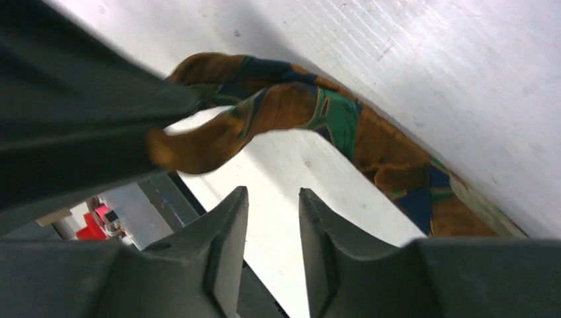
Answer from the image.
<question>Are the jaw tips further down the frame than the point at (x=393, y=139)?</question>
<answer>Yes</answer>
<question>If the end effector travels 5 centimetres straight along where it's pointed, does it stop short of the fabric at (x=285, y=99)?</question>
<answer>No</answer>
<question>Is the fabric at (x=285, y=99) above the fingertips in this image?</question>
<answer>Yes</answer>
